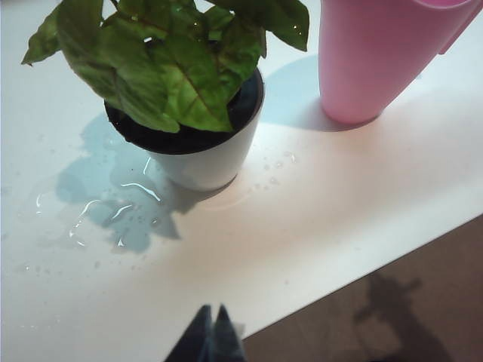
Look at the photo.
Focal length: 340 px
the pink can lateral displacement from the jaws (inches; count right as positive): +5
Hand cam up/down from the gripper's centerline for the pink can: up
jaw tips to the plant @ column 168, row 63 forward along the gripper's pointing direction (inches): 5
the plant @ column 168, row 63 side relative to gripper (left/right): left
